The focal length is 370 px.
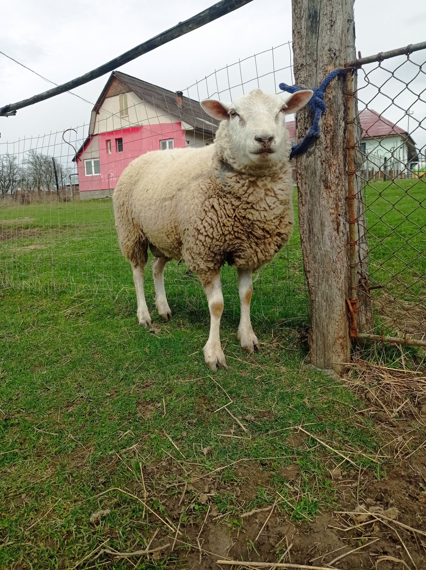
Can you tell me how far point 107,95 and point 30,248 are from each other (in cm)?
1837

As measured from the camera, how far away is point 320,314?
105 inches

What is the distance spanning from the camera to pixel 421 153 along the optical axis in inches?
80.8

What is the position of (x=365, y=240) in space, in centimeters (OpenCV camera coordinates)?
(115, -34, 277)

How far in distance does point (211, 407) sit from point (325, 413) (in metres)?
0.72

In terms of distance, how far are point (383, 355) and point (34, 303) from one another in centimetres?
401

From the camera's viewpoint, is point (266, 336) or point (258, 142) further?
point (266, 336)

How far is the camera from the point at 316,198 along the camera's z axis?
99.6 inches

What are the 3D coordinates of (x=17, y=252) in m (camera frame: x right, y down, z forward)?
(-3.45, -0.57, 6.46)

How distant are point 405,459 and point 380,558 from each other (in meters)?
0.61

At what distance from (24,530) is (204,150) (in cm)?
299

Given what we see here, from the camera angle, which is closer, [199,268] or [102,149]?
[199,268]

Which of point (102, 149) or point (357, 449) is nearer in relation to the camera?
point (357, 449)

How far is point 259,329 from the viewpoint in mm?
3523

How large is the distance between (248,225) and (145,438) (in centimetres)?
168

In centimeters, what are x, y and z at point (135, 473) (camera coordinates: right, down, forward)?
(-40, 96, 187)

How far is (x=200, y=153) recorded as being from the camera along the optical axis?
338 centimetres

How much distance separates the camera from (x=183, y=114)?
4281mm

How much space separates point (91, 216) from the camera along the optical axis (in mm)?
7527

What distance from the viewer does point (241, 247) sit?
2957mm

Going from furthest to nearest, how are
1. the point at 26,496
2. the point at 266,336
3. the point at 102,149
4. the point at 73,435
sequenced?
the point at 102,149 → the point at 266,336 → the point at 73,435 → the point at 26,496

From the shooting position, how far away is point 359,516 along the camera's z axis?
5.18ft

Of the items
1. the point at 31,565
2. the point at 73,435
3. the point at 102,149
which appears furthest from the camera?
the point at 102,149
